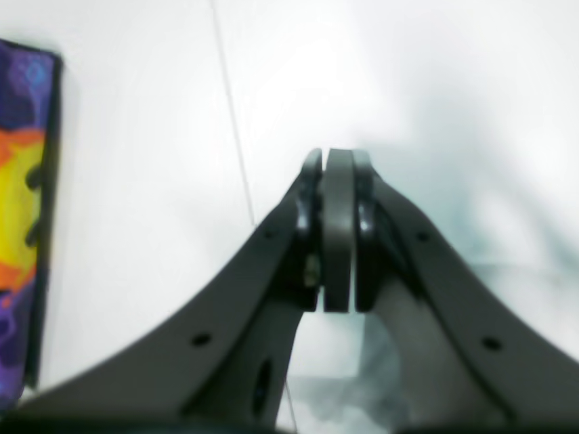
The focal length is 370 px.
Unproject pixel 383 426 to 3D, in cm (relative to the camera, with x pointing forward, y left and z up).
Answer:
(17.6, -4.6, -10.1)

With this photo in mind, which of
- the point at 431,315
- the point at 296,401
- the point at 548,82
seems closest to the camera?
the point at 431,315

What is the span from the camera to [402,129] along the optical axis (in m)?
0.155

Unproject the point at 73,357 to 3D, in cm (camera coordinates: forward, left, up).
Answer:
(23.3, 12.1, -8.0)

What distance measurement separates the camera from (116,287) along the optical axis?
216 mm

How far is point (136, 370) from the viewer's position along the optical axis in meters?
0.057

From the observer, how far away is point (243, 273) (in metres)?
0.077

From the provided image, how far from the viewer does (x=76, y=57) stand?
0.206 metres

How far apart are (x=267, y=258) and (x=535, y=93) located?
13.3 cm

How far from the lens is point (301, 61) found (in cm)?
16.6

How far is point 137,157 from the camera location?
20.1 cm

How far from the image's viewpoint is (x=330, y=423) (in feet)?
0.609

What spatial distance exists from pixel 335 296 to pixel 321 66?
0.112m

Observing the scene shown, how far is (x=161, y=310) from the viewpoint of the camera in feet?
0.681

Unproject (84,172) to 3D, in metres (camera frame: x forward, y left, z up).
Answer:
(0.213, 0.106, 0.023)

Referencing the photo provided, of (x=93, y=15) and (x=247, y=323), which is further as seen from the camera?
(x=93, y=15)

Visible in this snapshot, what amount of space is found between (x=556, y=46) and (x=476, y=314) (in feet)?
0.440

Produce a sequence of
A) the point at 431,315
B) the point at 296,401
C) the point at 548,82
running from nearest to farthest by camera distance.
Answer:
the point at 431,315 → the point at 548,82 → the point at 296,401

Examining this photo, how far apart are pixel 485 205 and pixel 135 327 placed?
189 mm

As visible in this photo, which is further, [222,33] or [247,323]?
[222,33]

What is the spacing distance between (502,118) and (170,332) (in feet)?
0.477

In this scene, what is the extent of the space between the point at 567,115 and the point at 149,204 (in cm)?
19.7
